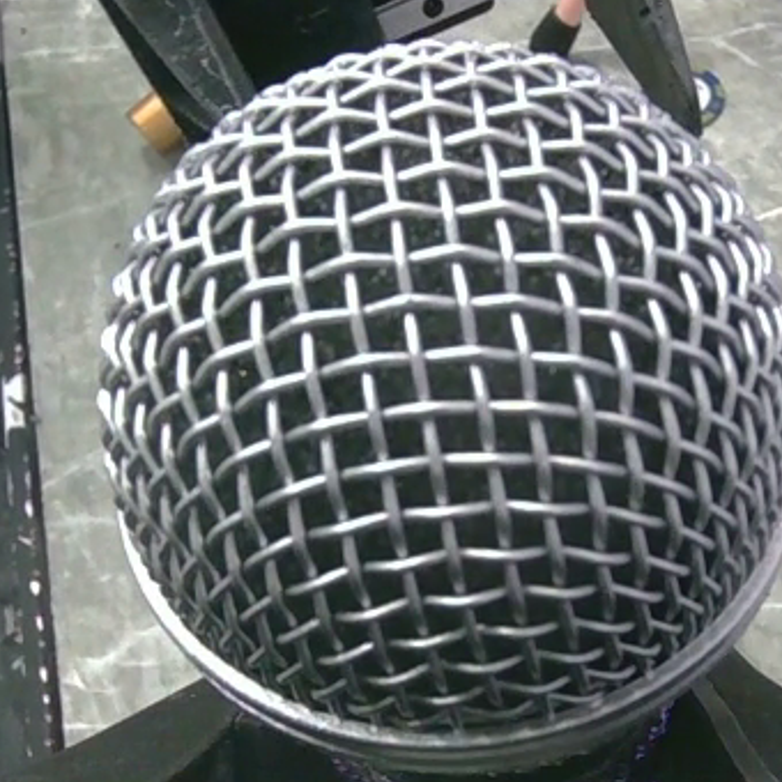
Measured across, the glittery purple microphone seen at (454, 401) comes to 5.4 cm.
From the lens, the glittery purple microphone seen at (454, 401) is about 6.4 cm away.
